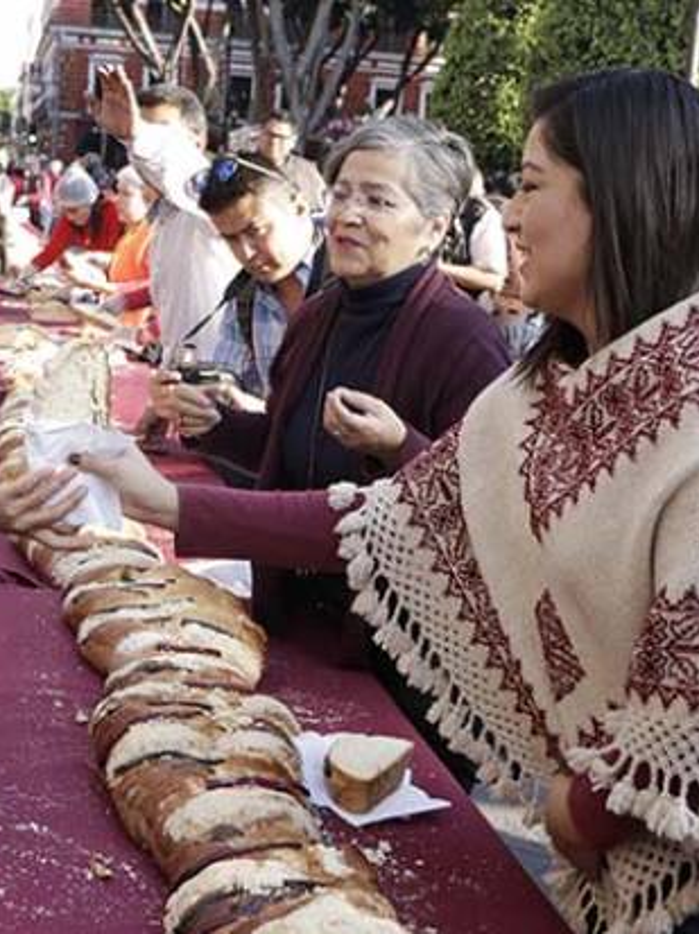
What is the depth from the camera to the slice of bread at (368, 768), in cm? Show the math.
Opposite edges: (323, 768), (407, 768)
True span across the view: about 13.3 cm
Span in the image = 407 - 323 = 84 px
Focal length: about 1550 px
Distance from the camera = focal length * true span / span in the image = 1550 * 13.3 / 84 = 245.4 cm
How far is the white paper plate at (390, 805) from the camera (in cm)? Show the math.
Opposite edges: (296, 739), (450, 805)
True span across the view: about 26.9 cm
Span in the image = sqrt((450 - 296)^2 + (805 - 739)^2) = 168 px
Distance from the camera = focal length * true span / span in the image = 1550 * 26.9 / 168 = 248.2 cm
